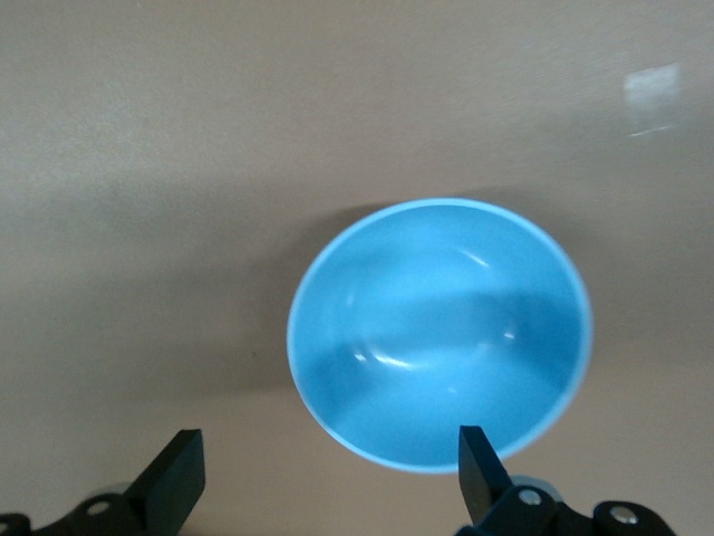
pixel (251, 327) or pixel (150, 87) farther away: pixel (251, 327)
pixel (276, 508) farther than pixel (276, 103) by: 7.1 cm
pixel (134, 309) camera range: 25.0 cm
pixel (346, 242) camera depth: 18.5 cm
point-to-point distance pixel (276, 103)–pixel (150, 87): 6.4 cm
